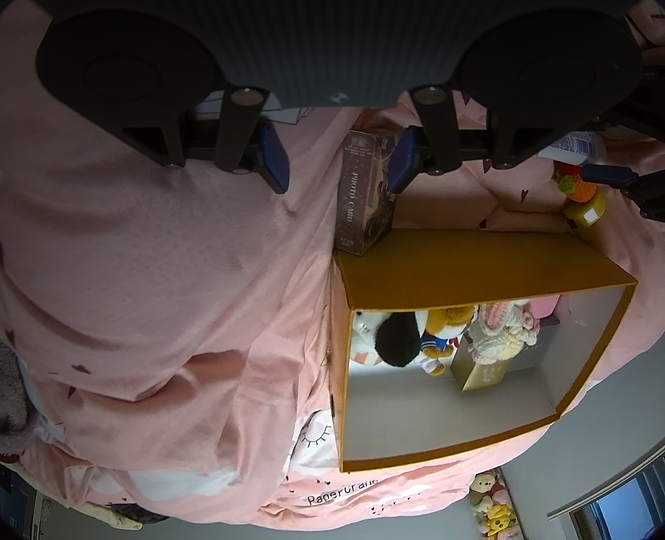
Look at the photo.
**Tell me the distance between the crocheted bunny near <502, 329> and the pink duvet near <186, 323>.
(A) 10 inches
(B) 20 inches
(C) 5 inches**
A

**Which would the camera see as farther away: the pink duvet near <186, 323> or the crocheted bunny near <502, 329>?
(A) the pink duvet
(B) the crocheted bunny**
B

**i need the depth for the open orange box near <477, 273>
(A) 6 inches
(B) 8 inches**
B

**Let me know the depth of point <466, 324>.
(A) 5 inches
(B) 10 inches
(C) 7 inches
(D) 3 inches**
B

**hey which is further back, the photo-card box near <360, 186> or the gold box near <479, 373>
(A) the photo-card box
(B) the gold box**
B

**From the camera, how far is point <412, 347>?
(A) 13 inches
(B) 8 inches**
B

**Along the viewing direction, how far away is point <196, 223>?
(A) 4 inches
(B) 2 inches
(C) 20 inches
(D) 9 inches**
A

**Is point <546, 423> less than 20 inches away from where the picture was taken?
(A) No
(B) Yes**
B

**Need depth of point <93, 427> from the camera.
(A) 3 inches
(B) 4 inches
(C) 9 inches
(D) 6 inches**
D

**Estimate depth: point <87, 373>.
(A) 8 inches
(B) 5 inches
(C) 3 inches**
B

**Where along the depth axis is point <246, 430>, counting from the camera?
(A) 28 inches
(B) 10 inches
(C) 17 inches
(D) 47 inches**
B

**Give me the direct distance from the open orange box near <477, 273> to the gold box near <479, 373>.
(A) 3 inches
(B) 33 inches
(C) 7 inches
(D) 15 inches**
C

